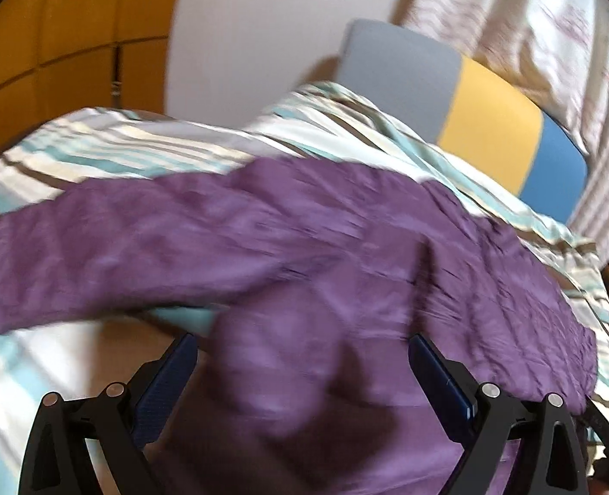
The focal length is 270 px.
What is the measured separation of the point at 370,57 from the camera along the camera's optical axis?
655 mm

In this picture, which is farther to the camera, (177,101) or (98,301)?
(177,101)

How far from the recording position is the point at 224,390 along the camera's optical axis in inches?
4.18

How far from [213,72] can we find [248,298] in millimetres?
1360

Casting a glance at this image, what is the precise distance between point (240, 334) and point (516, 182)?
1025 mm

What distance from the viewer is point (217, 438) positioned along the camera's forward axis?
0.096 meters

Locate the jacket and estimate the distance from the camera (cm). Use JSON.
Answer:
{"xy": [347, 241], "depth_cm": 19.9}

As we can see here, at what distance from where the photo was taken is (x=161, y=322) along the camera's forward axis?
0.142 m

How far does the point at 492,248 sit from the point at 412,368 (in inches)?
10.36

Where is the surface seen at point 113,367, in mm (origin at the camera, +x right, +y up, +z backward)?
(-109, -67, -112)

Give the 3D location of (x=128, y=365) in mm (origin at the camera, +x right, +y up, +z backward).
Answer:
(-101, -66, -116)

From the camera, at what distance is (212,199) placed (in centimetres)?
19.2

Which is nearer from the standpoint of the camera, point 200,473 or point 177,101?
point 200,473

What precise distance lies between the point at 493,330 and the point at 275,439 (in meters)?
0.204

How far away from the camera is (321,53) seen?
91.1 centimetres

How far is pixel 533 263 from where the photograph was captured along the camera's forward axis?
27.5 cm

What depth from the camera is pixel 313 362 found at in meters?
0.123

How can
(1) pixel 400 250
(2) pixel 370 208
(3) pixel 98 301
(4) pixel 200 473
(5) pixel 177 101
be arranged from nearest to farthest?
(4) pixel 200 473 → (3) pixel 98 301 → (1) pixel 400 250 → (2) pixel 370 208 → (5) pixel 177 101
